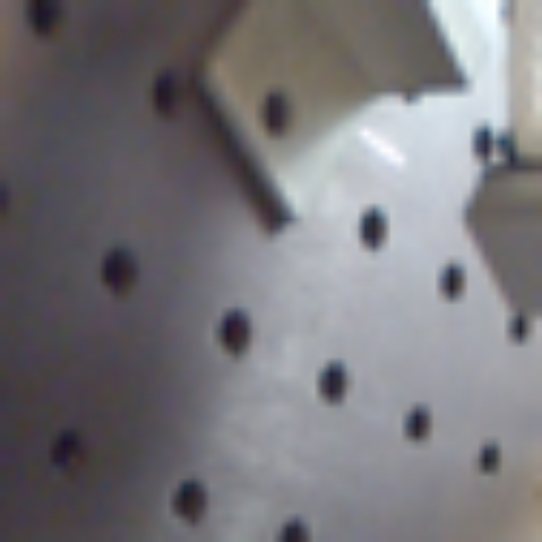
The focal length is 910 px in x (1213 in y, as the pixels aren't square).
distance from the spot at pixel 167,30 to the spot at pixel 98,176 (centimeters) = 2
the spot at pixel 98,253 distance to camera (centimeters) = 15
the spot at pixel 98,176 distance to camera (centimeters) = 15
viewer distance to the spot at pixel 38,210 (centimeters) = 14
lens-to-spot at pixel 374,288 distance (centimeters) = 18
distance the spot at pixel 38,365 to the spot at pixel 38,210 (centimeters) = 2
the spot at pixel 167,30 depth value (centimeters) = 15
